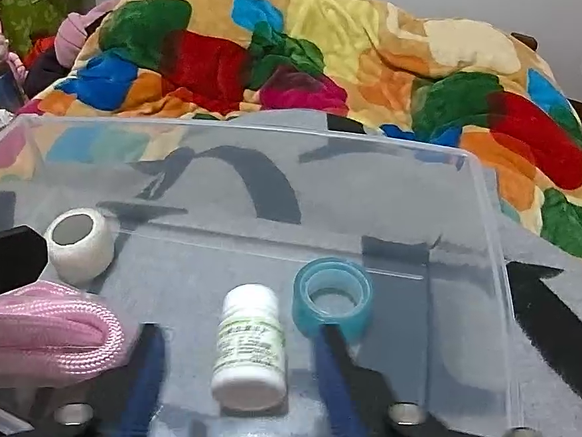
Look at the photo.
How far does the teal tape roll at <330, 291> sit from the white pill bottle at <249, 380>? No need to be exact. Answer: 0.07 m
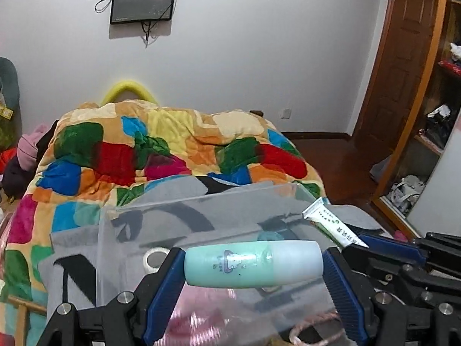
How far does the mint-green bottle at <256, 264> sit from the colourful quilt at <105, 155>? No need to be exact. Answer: 0.62 m
